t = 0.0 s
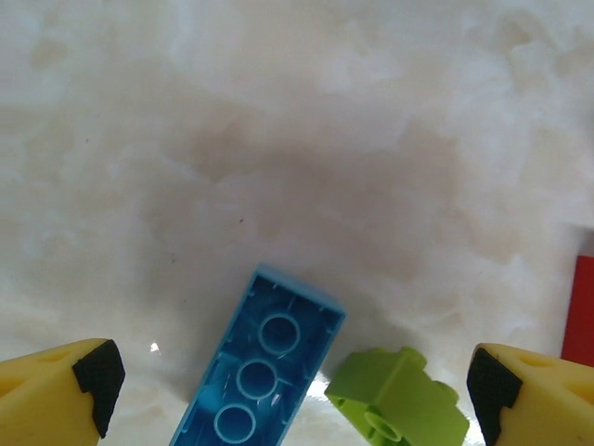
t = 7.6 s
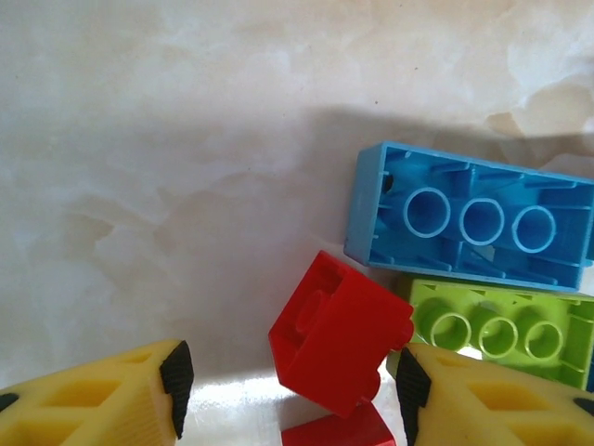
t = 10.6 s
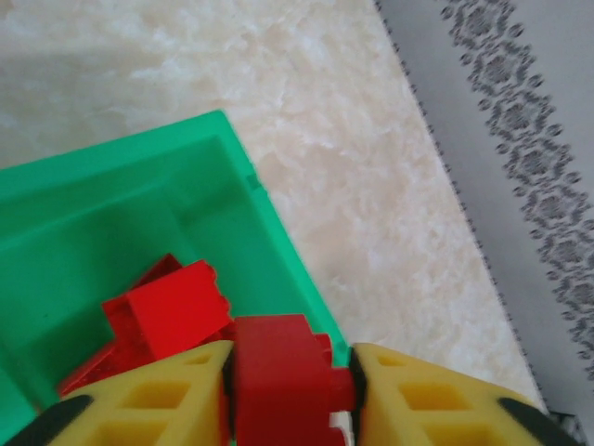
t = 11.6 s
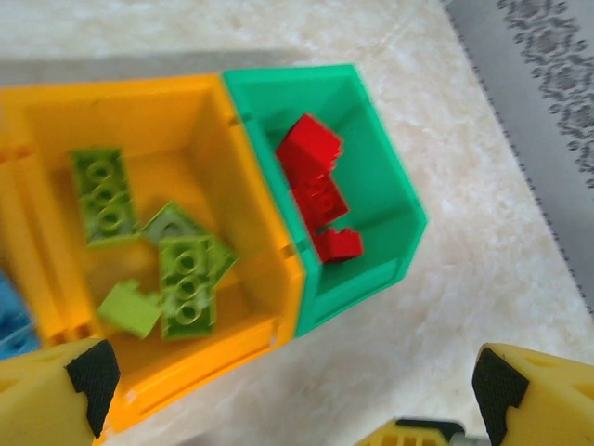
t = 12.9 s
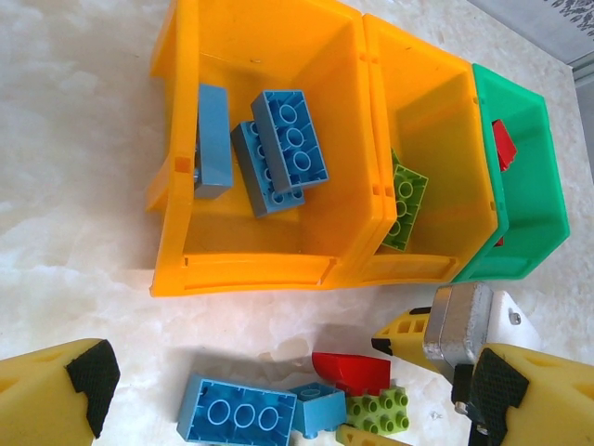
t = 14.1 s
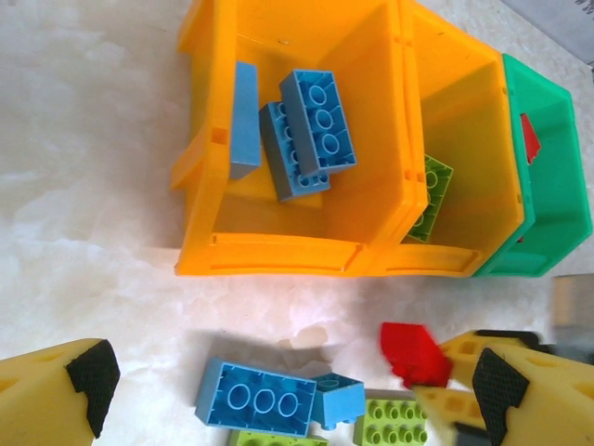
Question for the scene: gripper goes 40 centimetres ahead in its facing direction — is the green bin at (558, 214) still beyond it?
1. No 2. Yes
1
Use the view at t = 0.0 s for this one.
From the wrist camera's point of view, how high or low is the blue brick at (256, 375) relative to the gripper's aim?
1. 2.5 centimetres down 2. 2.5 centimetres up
1
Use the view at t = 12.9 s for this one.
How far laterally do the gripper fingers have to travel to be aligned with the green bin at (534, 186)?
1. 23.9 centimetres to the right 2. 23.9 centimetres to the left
1
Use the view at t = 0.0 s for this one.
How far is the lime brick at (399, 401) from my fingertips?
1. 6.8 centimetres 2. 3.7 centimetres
2
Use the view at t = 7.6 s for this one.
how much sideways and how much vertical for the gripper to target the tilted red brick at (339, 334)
1.0 centimetres to the right; 1.2 centimetres up
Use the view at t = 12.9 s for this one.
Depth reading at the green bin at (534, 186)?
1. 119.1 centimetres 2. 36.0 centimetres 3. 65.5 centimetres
2
